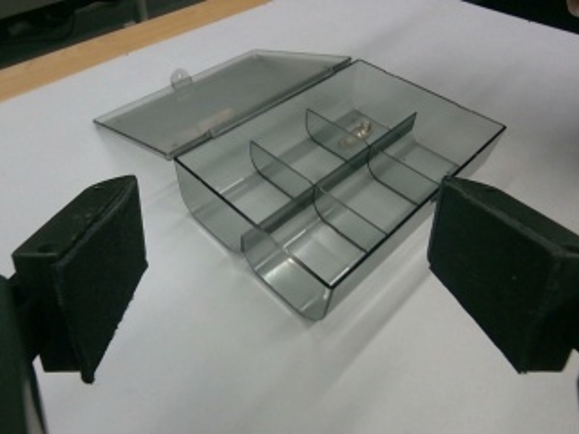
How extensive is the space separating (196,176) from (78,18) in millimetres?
2083

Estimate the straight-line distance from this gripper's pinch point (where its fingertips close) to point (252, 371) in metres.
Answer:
0.115

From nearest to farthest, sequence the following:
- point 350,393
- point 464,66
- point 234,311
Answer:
point 350,393 → point 234,311 → point 464,66

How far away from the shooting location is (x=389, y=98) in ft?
1.049

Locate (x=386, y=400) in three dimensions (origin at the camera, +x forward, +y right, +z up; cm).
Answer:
(19.2, 4.6, -8.8)

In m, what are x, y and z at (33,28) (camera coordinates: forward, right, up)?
(1.602, -1.106, 0.818)

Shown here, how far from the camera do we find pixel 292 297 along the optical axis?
214mm

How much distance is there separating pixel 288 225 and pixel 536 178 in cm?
19.5

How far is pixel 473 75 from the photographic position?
40.7cm

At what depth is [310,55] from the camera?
1.355ft

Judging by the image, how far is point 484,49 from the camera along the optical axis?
17.46 inches

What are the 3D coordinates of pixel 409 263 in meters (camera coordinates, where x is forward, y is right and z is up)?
(0.247, 0.073, -0.028)

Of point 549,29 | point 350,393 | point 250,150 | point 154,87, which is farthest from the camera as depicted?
point 549,29

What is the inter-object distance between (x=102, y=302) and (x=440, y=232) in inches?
3.20

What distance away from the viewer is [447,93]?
381 mm

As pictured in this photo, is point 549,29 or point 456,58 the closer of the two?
point 456,58

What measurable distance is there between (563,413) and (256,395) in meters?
0.146

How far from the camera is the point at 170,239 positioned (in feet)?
0.805

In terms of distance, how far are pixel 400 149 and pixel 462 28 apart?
0.861 feet

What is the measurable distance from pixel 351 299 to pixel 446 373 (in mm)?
59

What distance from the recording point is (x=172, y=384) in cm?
18.8

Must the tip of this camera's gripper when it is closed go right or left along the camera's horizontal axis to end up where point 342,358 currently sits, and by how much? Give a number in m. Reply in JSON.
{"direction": "right", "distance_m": 0.026}

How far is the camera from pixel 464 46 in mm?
448

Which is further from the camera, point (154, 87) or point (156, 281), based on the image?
point (154, 87)

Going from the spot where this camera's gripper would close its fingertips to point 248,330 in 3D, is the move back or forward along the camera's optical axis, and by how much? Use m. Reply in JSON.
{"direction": "forward", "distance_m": 0.098}

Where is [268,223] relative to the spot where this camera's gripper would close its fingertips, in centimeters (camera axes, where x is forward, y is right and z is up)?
(13.9, -1.5, -0.2)

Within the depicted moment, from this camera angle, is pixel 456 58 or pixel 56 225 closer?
pixel 56 225
